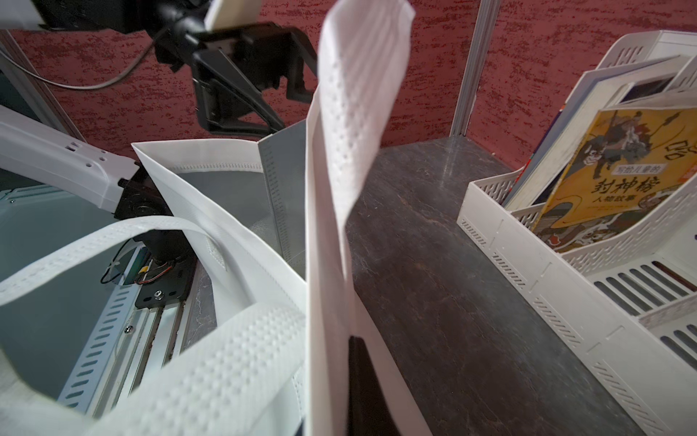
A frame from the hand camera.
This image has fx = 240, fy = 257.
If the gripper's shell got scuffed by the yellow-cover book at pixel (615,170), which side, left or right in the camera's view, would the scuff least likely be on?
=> Left.
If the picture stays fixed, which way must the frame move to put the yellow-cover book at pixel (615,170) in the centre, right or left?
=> Right.
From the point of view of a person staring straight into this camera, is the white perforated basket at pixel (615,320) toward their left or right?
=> Left.
